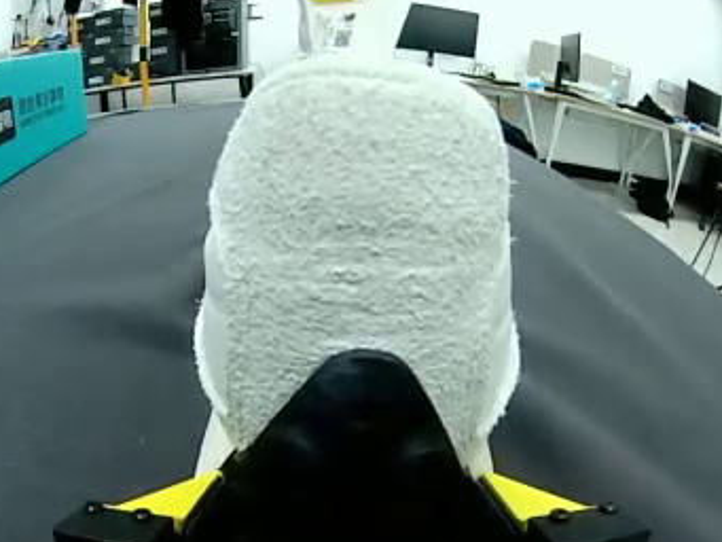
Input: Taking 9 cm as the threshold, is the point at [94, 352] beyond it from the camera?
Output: yes
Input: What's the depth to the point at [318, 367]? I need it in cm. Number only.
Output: 8.7
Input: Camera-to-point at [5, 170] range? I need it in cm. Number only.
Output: 41.6
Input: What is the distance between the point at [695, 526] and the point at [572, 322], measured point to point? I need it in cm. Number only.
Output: 12.6
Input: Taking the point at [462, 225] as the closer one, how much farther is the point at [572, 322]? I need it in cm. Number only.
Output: 12.9
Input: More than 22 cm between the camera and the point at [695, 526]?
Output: no
